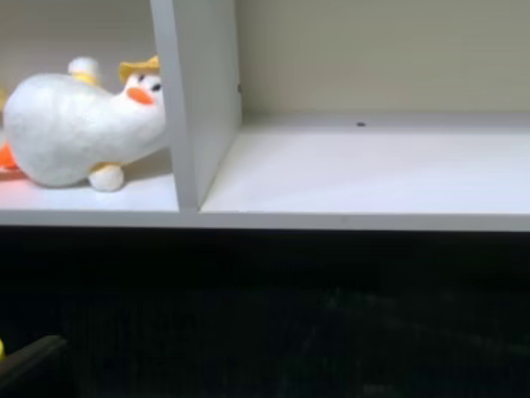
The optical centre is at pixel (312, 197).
Could you work out the 3D offset from the gripper's fingertips to the white plush duck? Three numbers please, in m, along the camera axes: x forward, y right, z up.

(0.229, -0.154, 0.074)

